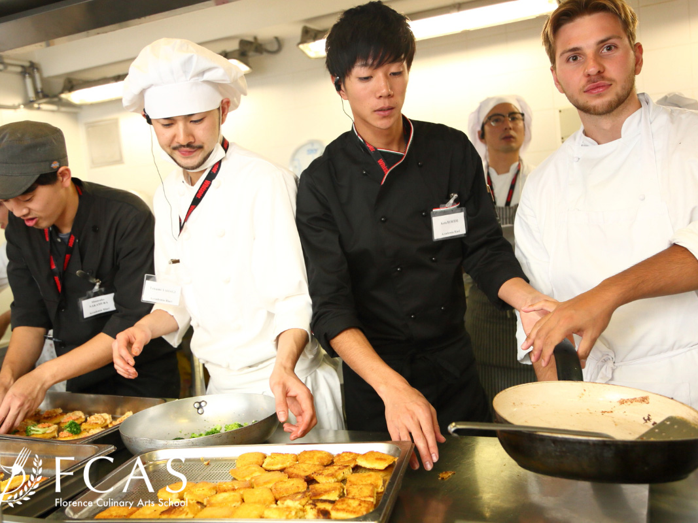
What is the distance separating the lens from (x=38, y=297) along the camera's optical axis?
2198 millimetres

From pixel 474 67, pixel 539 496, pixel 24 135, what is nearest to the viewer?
pixel 539 496

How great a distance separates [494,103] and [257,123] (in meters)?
2.23

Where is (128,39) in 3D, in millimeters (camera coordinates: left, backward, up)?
(1838, -4923, 1852)

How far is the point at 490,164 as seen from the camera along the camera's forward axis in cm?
378

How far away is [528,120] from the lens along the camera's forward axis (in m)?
3.89

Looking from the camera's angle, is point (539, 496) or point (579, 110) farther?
point (579, 110)

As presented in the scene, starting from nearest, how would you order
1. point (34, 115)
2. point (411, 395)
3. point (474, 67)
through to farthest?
1. point (411, 395)
2. point (474, 67)
3. point (34, 115)

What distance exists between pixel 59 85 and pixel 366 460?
5600 millimetres

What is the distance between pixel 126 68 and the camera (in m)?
5.20

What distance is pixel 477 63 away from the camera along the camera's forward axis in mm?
4446

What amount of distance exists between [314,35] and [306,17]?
0.47ft

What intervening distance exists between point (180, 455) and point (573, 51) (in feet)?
4.44

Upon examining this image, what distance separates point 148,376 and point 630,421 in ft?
5.46

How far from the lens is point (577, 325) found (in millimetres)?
1167

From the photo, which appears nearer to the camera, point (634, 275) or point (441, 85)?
point (634, 275)

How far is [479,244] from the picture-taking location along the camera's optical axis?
1.74 m

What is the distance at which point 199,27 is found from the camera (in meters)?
4.68

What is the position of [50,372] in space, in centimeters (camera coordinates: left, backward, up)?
(90, -178, -34)

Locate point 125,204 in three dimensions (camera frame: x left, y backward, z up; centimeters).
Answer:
(80, -212, 21)

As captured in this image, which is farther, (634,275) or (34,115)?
(34,115)

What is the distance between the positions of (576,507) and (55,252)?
1.86m

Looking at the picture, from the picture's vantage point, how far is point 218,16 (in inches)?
182
